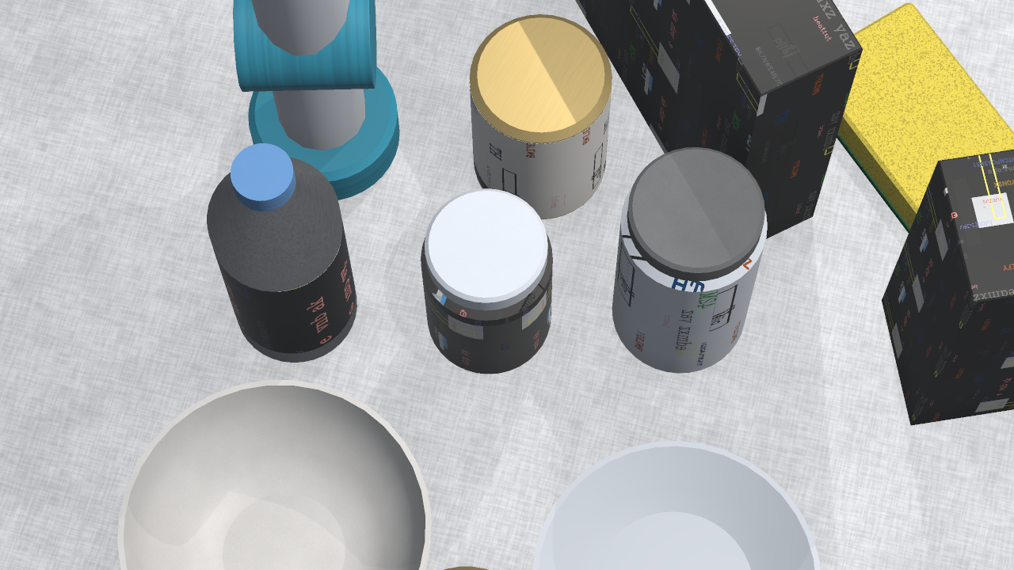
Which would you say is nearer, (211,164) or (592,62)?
(592,62)

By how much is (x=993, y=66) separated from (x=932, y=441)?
228 mm

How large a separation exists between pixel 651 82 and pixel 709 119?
0.082m

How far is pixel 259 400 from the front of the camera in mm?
1213

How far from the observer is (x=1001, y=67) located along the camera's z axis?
4.348ft

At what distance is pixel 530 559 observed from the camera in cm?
122.4

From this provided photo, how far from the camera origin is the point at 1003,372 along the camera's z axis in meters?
1.184

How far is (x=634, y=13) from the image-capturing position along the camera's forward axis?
1.236m

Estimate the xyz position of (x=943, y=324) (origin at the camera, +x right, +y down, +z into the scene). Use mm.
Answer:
(213, 20, 1138)

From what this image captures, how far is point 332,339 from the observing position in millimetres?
1252

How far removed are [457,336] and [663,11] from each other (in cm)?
19.8

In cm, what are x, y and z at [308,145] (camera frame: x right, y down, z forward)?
(-10.8, -7.6, 126.8)

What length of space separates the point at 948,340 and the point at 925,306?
0.136ft

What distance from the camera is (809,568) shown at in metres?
1.198

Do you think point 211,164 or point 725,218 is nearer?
point 725,218

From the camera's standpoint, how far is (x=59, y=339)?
1270mm

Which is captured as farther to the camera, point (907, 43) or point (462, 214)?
point (907, 43)
